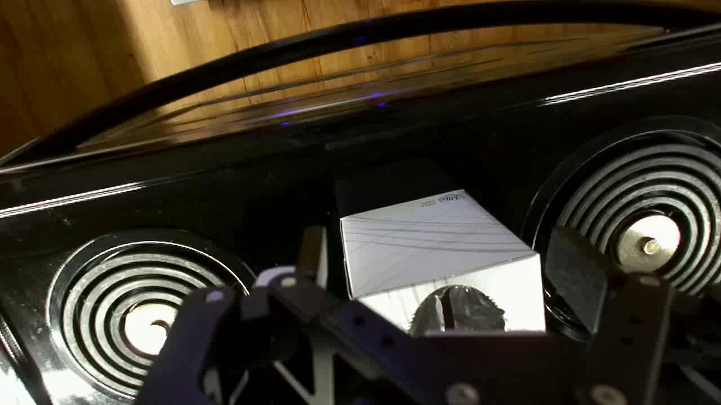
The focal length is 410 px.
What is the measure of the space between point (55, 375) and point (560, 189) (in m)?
0.487

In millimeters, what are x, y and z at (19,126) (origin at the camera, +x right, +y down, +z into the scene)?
(-1003, -225, 1210)

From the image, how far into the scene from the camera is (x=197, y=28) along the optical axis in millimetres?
1171

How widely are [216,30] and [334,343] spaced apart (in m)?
1.275

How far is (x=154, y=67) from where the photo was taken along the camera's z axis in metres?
1.193

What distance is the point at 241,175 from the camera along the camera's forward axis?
336 millimetres

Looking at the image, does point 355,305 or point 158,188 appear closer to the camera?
point 355,305

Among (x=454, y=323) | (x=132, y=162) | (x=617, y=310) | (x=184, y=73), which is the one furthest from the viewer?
(x=184, y=73)

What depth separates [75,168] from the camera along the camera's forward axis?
31.9 centimetres

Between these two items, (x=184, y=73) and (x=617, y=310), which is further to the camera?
(x=184, y=73)

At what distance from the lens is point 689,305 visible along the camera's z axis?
11.3cm

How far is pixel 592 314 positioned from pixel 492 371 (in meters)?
0.066

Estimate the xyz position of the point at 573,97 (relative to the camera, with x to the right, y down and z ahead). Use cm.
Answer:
(17.3, -8.7, 33.9)

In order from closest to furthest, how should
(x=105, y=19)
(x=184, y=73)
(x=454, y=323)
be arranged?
(x=454, y=323) < (x=184, y=73) < (x=105, y=19)

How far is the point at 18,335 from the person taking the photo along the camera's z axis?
36.1 cm

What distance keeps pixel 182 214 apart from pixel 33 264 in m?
0.129

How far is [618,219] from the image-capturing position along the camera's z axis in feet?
1.219

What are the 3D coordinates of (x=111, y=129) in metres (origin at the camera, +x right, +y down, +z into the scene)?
(-0.235, -0.070, 0.386)

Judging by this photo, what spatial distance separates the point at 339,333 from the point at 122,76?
136.1 cm

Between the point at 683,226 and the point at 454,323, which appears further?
the point at 683,226

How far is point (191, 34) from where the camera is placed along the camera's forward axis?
1.174m

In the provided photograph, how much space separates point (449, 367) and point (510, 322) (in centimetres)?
19.4

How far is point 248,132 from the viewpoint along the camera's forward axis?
325 mm
